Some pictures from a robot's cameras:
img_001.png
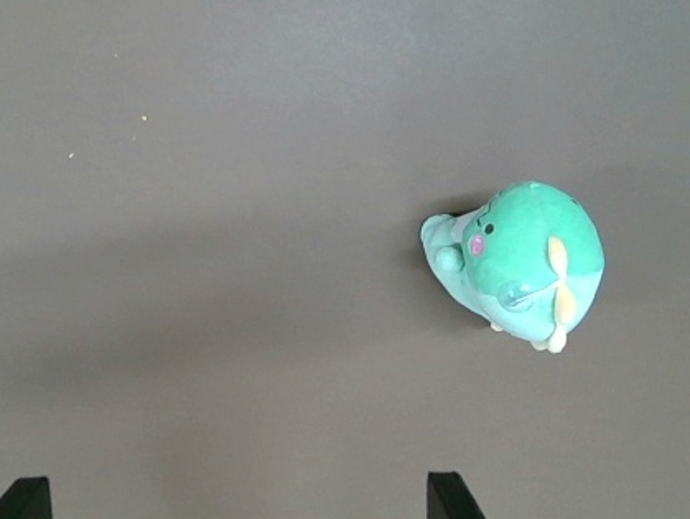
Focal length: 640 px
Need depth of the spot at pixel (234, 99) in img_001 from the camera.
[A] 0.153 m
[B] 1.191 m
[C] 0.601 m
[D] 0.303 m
[C] 0.601 m
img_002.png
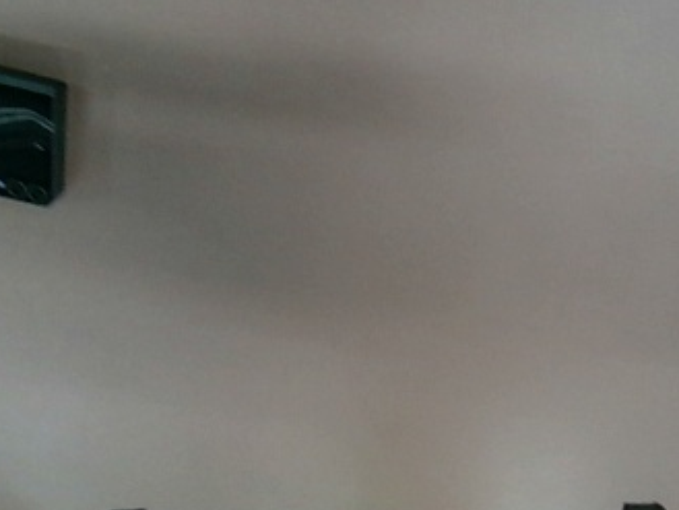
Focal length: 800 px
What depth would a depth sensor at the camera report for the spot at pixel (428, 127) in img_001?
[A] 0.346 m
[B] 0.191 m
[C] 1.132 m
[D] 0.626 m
[D] 0.626 m
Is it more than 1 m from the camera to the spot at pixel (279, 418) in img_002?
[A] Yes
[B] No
[B] No
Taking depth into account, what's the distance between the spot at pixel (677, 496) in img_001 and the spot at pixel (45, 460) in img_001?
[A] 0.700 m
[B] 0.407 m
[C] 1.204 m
[A] 0.700 m
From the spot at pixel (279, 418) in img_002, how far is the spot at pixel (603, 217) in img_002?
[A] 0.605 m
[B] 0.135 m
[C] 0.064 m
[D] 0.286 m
[D] 0.286 m
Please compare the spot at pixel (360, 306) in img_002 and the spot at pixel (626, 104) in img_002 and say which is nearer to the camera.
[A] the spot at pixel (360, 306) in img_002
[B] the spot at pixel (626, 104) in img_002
[B] the spot at pixel (626, 104) in img_002
